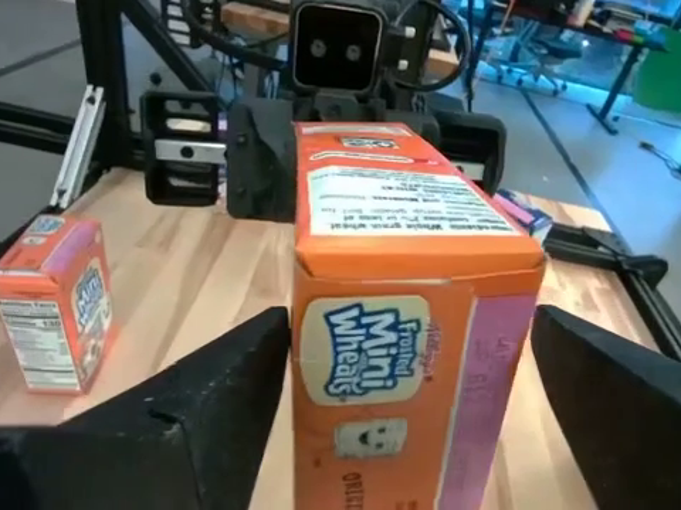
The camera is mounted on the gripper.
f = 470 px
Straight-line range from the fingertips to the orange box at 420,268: 31 millimetres.
